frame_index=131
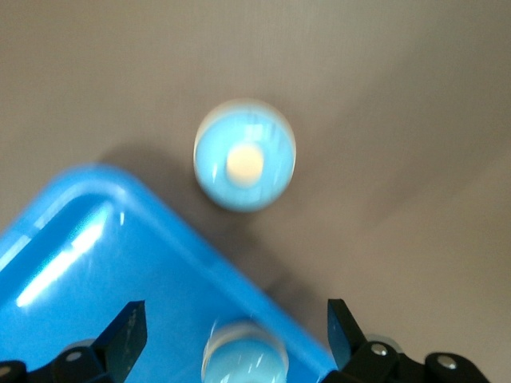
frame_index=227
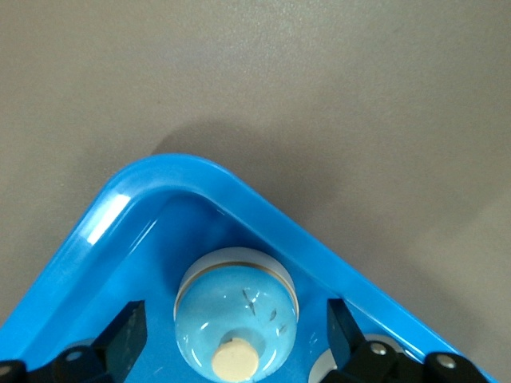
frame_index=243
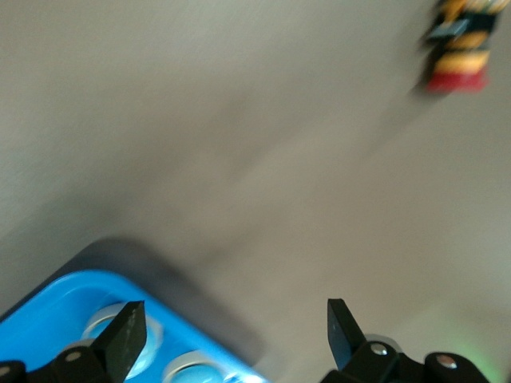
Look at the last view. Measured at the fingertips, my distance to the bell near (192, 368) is 17.7cm.
